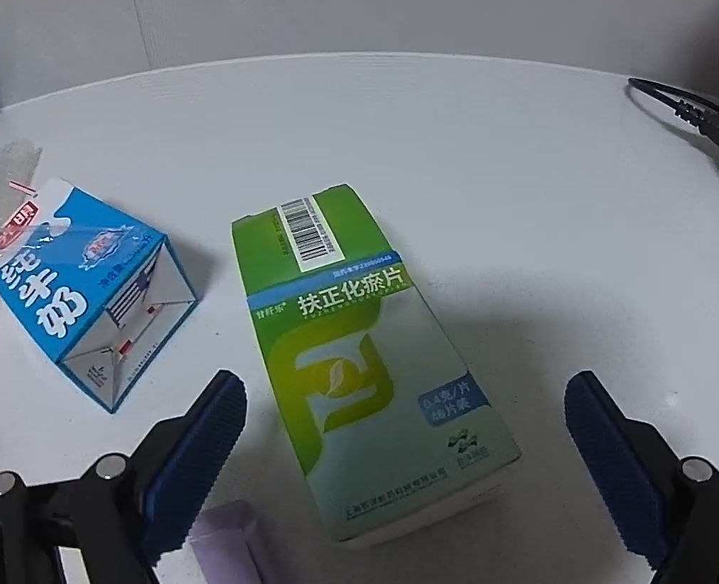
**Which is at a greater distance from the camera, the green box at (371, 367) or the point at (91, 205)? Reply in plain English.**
The point at (91, 205) is more distant.

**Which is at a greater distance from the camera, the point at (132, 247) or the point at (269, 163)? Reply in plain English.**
The point at (269, 163) is more distant.

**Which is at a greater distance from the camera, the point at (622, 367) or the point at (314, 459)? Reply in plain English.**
The point at (622, 367) is more distant.

